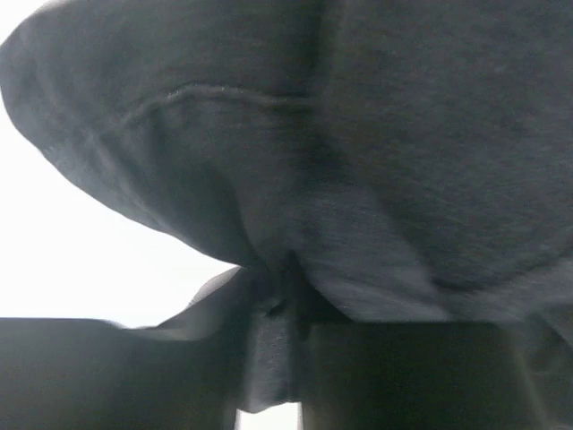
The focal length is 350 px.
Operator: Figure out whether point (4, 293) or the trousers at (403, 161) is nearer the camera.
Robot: the trousers at (403, 161)
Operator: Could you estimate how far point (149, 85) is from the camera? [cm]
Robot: Depth: 9.1 cm.
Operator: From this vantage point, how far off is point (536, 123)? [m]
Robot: 0.084 m or so.
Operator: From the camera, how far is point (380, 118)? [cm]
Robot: Somewhere near 8.8 cm.
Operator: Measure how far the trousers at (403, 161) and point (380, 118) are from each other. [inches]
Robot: Looks like 0.5 in.
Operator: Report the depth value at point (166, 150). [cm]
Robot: 10.3 cm, roughly.
